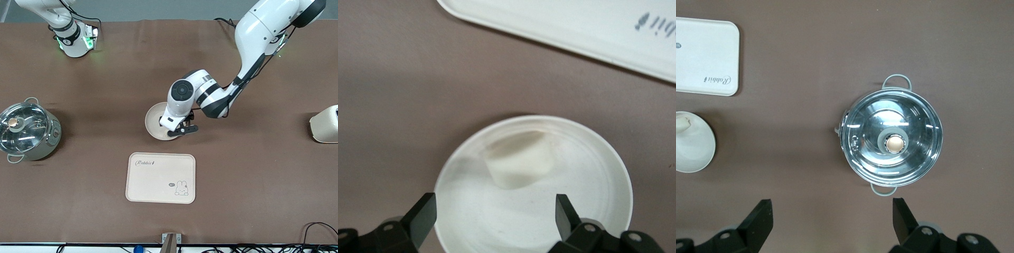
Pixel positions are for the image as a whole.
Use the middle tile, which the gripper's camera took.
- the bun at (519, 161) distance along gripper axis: 46 millimeters
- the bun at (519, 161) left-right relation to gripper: Right
